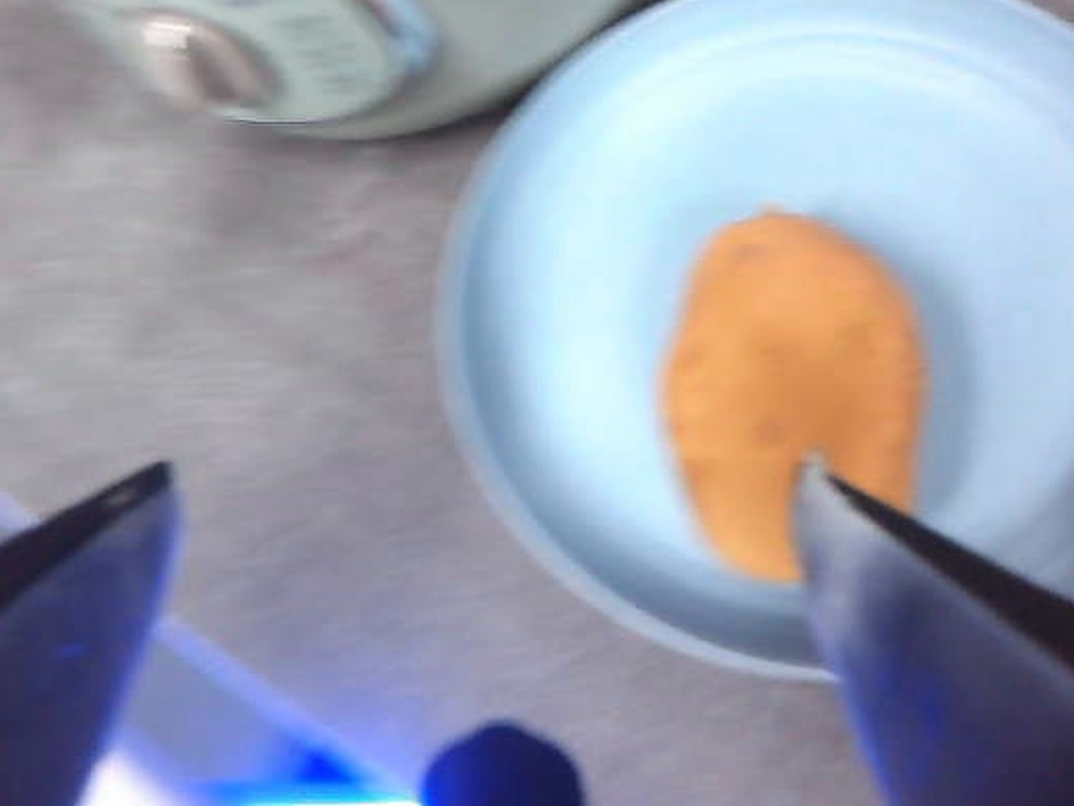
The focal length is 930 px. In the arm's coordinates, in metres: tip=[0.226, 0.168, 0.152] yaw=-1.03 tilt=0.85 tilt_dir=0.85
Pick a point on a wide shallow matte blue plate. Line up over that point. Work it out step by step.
Wide shallow matte blue plate: at (932, 114)
Spot straight below the gripper: (638, 599)
Gap right in the image ≈ 0.094 m
Gap up in the image ≈ 0.135 m
Image right, in the arm's axes = (cos(yaw), sin(yaw)) = (cos(-1.03), sin(-1.03)) = (0.515, -0.857)
Image up, in the arm's axes = (-sin(yaw), cos(yaw)) = (0.857, 0.515)
Move = gap right · image right + gap up · image up = 0.094 · (0.515, -0.857) + 0.135 · (0.857, 0.515) = (0.164, -0.011) m
Goal = tip + move = (0.226, 0.168) + (0.164, -0.011) = (0.390, 0.157) m
Distance to move = √(0.164² + (-0.011)²) = 0.164 m
Lined up before the move (within 0.02 m)? 0.164 ≥ 0.02, so no
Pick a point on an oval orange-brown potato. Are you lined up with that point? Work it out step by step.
Oval orange-brown potato: at (794, 360)
Spot straight below the gripper: (638, 599)
Gap right in the image ≈ 0.045 m
Gap up in the image ≈ 0.046 m
Image right, in the arm's axes = (cos(yaw), sin(yaw)) = (cos(-1.03), sin(-1.03)) = (0.515, -0.857)
Image up, in the arm's axes = (-sin(yaw), cos(yaw)) = (0.857, 0.515)
Move = gap right · image right + gap up · image up = 0.045 · (0.515, -0.857) + 0.046 · (0.857, 0.515) = (0.063, -0.015) m
Goal = tip + move = (0.226, 0.168) + (0.063, -0.015) = (0.289, 0.153) m
Distance to move = √(0.063² + (-0.015)²) = 0.065 m
Lined up (within 0.02 m)? 0.065 ≥ 0.02, so no
